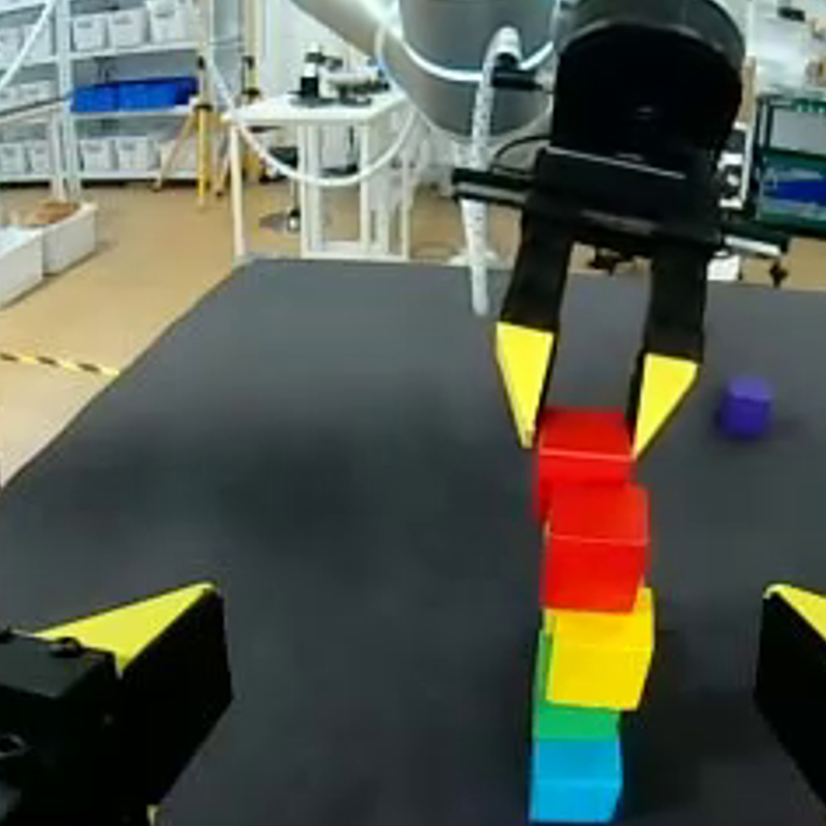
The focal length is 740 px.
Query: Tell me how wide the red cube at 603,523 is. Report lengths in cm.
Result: 3.0 centimeters
